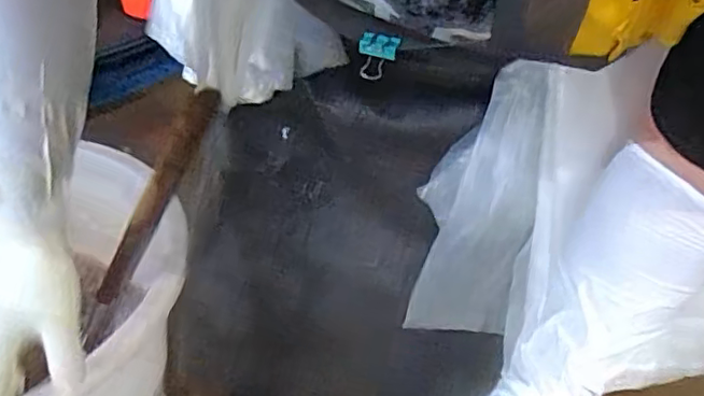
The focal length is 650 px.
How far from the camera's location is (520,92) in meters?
0.456

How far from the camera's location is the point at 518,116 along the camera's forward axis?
0.457 meters

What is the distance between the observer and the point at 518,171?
464mm

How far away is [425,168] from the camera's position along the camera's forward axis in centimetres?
53.6

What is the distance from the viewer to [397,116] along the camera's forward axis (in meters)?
0.518

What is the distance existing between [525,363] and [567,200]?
0.386 feet

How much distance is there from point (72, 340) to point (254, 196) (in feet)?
0.742

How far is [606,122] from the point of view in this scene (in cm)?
42.8

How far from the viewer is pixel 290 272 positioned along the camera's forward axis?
64.9 centimetres

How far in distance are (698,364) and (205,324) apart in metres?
0.475

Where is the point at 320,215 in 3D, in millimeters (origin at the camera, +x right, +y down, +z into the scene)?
(-30, 17, 611)

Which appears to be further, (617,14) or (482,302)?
(482,302)

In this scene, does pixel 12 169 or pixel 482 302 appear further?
pixel 482 302

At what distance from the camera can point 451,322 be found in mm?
529

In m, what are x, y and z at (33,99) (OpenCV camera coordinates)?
(-0.209, -0.065, 0.426)

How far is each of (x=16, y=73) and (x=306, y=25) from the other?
19.9 centimetres

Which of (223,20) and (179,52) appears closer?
(223,20)

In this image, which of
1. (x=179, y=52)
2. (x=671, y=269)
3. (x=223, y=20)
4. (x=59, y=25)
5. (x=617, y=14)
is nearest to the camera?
(x=617, y=14)

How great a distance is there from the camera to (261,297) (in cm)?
66.6

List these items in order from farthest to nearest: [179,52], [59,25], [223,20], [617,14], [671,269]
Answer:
[179,52] → [223,20] → [59,25] → [671,269] → [617,14]

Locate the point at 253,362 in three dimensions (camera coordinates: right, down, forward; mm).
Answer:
(-107, 179, 706)

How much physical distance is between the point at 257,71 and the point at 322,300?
0.262 metres

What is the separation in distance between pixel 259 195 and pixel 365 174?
12.1cm
